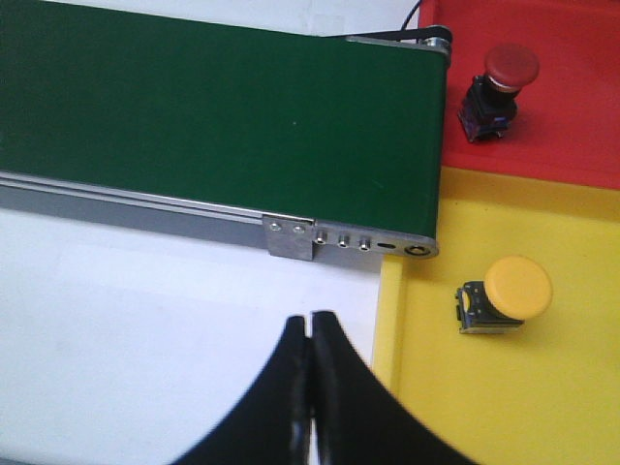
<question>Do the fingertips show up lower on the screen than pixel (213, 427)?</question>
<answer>No.</answer>
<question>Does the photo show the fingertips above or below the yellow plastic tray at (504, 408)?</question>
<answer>Above.</answer>
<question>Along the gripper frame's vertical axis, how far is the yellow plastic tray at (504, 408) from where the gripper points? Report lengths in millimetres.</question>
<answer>Down: 159mm.</answer>
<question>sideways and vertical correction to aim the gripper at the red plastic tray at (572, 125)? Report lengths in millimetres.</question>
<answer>Right: 221mm, then up: 3mm.</answer>
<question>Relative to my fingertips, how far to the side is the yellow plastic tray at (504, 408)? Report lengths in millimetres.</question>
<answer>Right: 127mm.</answer>
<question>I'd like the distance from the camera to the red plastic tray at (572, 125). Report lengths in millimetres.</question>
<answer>412mm.</answer>
